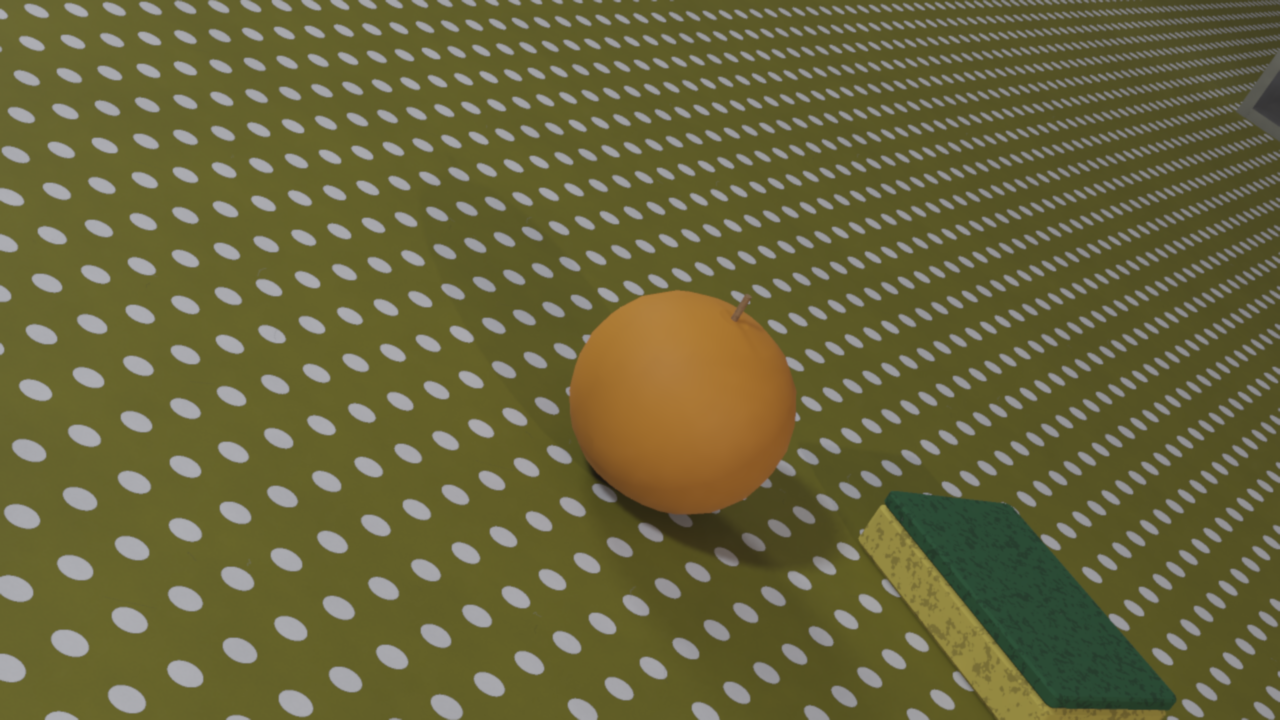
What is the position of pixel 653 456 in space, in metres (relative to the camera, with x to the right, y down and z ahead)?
(0.004, 0.032, 0.695)

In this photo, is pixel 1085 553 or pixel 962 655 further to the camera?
pixel 1085 553

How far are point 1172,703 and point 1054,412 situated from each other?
0.274m

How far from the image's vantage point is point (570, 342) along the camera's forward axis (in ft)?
2.662

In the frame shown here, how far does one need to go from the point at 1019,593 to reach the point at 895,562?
4.6cm

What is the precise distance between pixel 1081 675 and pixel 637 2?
610 millimetres

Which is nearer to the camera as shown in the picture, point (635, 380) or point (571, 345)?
point (635, 380)

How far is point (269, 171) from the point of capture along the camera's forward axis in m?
0.804

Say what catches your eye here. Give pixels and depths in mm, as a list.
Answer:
- sponge (1009, 612): 746 mm

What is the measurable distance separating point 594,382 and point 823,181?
44.8cm

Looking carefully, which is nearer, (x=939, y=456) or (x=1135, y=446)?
(x=939, y=456)

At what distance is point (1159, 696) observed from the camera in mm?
750

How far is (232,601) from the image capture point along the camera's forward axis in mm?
575

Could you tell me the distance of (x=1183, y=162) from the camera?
158.6 cm

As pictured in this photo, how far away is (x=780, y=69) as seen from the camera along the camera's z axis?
1.259 m

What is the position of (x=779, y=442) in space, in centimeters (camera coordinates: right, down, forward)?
(4.7, 2.8, 71.1)

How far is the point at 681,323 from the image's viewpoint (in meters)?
0.702

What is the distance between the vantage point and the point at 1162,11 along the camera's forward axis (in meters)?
2.089
